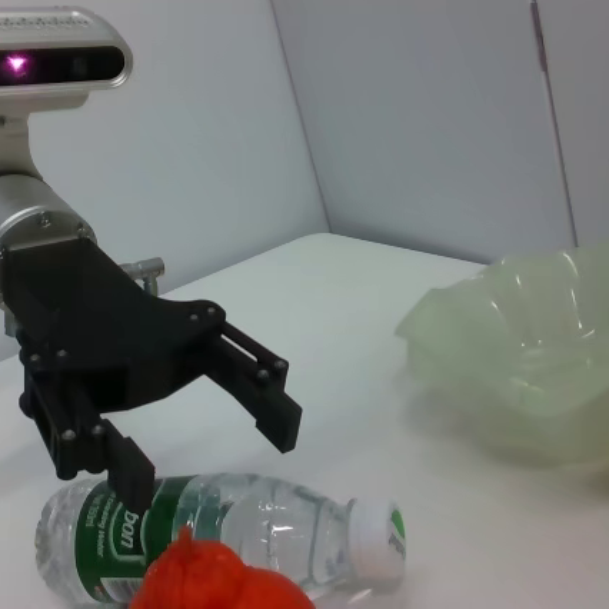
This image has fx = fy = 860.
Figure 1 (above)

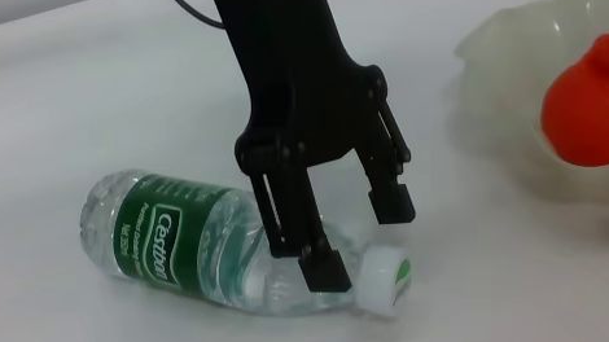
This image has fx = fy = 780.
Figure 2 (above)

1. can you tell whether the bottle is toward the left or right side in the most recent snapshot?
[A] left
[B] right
A
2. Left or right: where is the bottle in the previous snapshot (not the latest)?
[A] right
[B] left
B
